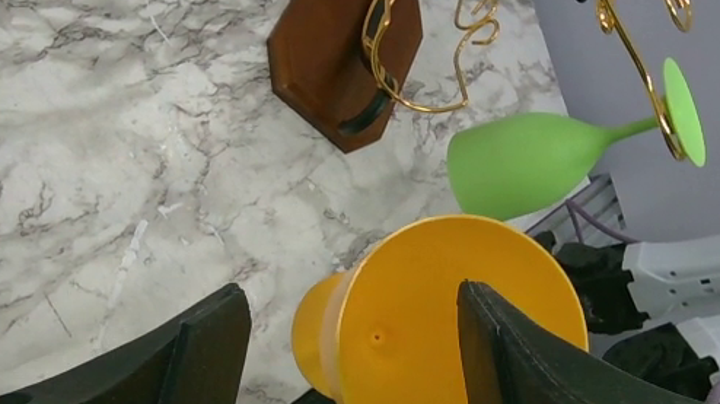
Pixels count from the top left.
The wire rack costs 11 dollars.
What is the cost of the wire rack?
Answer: 11 dollars
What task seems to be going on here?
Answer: The gripper seems to be handling a yellow cup-like object near a rack for hanging glasses.
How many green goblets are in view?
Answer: There is one green goblet.
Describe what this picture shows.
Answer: Dark gripper fingers are at a yellow, cup-like object above a marble-patterned surface, with a green plastic goblet hanging from a gold-coloured wire rack nearby.
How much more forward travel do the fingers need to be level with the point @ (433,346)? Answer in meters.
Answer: 0.015 metres
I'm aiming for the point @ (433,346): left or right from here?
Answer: Right
